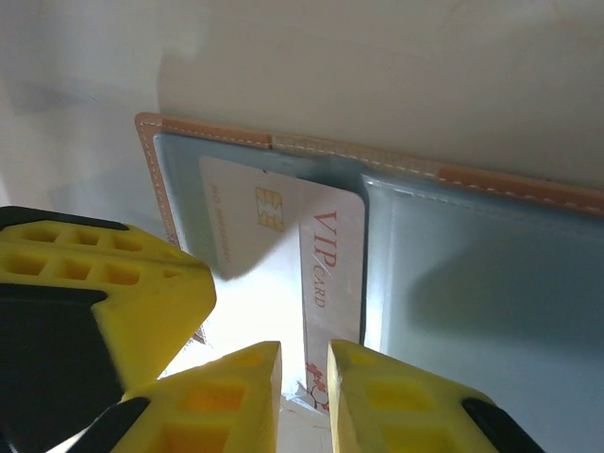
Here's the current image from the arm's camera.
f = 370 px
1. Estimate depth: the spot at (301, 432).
around 6.4in
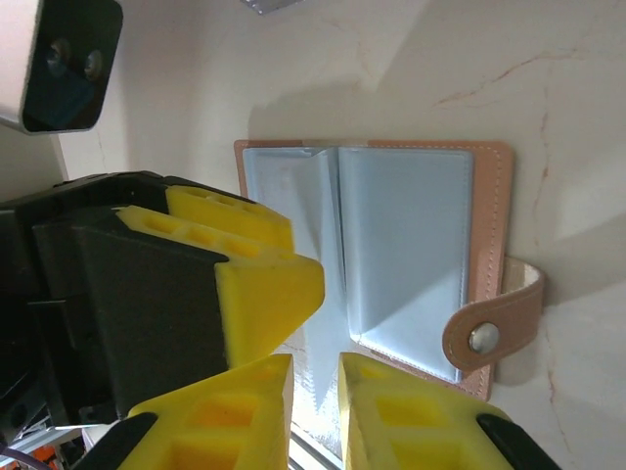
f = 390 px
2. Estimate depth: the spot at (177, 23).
around 10.1in
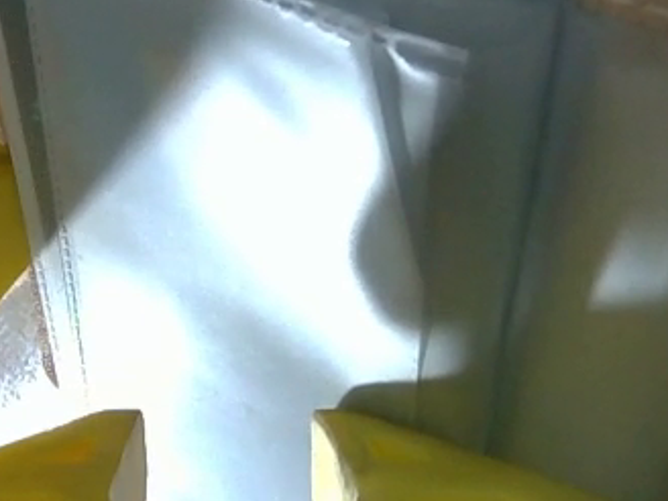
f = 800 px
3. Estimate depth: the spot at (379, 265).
around 3.4in
